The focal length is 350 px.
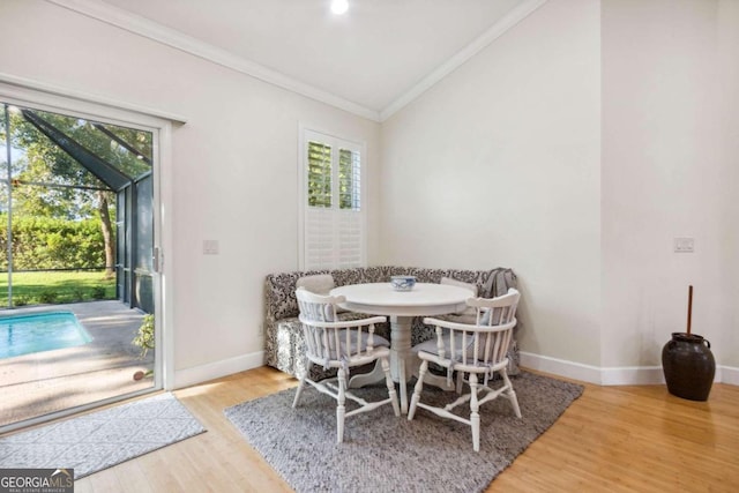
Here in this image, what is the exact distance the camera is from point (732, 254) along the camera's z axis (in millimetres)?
2721

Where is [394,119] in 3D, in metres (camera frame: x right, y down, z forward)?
(0.31, -1.60, 4.34)

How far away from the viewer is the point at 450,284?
10.5ft

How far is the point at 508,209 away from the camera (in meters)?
3.29

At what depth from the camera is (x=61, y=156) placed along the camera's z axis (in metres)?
2.27

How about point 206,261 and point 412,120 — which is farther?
point 412,120

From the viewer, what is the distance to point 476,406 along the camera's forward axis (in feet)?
6.12

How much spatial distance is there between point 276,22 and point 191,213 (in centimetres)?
168

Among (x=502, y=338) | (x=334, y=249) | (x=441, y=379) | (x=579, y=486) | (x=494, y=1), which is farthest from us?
(x=334, y=249)

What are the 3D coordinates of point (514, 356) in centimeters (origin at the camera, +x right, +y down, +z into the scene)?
(123, 93, 293)

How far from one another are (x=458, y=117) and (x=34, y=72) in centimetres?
340

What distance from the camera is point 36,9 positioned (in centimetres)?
213

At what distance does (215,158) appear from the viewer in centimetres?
293

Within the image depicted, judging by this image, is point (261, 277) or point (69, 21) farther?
point (261, 277)

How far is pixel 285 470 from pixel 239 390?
1.13 meters

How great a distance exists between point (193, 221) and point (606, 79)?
348 cm

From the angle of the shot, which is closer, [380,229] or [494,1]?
[494,1]

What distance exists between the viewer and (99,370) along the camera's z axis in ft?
8.56

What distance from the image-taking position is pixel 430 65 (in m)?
3.71

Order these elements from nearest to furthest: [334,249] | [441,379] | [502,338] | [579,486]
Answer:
[579,486] < [502,338] < [441,379] < [334,249]

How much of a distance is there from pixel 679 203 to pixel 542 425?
2.13 metres

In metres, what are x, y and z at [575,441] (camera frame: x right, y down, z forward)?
(1.17, 1.11, 1.96)

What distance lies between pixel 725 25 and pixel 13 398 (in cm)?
582
